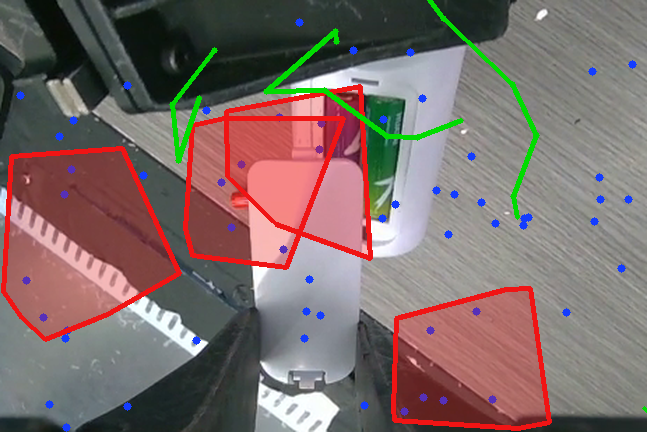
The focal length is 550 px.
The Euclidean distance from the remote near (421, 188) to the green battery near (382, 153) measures 2 centimeters.
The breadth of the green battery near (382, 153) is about 1 centimeter.
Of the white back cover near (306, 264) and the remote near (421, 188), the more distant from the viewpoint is the remote.
